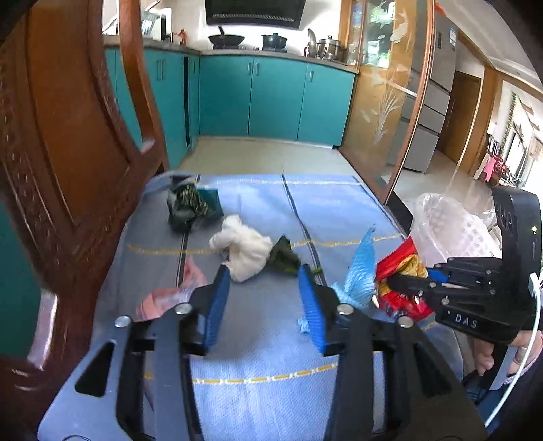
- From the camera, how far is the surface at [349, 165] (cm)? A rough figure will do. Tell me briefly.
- The surface at [349, 165] has a depth from the camera of 157 cm.
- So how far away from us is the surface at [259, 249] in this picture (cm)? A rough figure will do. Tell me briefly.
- In this image, the depth of the surface at [259, 249] is roughly 22 cm.
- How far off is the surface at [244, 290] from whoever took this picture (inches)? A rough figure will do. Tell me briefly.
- The range from the camera to the surface at [244, 290] is 9 in.
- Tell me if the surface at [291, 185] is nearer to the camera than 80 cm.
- yes
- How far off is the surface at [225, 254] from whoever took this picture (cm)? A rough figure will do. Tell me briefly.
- Relative to the camera, the surface at [225, 254] sits at a depth of 25 cm.
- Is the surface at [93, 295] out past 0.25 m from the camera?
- no
